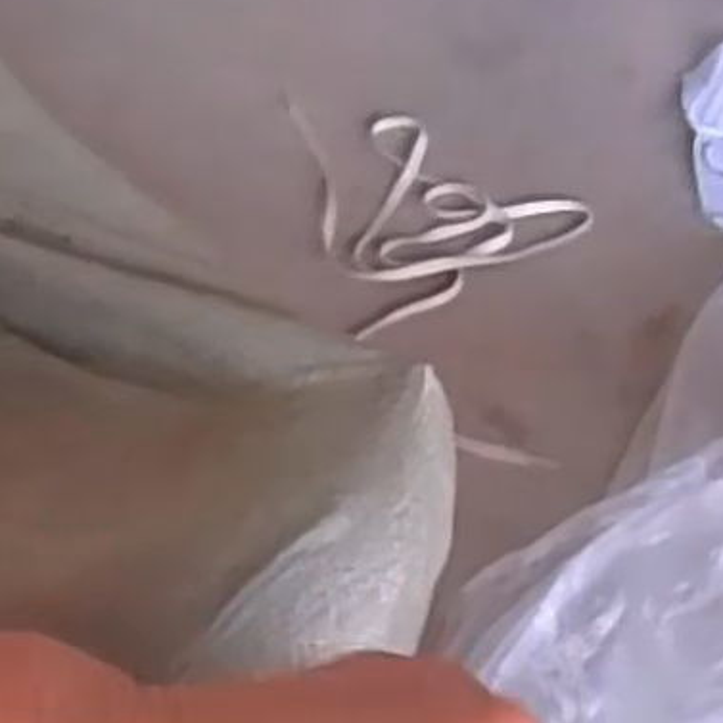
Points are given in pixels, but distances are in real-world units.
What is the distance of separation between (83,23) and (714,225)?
51.0 cm

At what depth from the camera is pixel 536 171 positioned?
38.28 inches

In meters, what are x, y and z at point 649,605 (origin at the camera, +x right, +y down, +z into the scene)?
(0.127, 0.107, 0.631)

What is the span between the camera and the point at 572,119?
100.4 cm

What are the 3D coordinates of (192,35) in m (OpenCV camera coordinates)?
(-0.127, -0.246, 1.110)

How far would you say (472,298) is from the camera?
91.2 cm

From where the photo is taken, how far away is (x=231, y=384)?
2.130ft

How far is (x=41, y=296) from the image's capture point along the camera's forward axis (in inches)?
27.23

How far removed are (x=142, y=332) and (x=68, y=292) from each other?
45 millimetres

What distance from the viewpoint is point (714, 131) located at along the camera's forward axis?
0.982m

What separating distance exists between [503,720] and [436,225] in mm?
737

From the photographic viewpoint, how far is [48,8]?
3.752 ft

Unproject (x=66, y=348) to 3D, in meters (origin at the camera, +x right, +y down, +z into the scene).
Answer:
(-0.138, -0.006, 0.685)

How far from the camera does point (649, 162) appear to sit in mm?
978

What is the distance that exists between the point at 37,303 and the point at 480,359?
29.2 cm

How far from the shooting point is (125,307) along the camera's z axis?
0.679 metres

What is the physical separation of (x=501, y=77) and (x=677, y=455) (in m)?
0.360
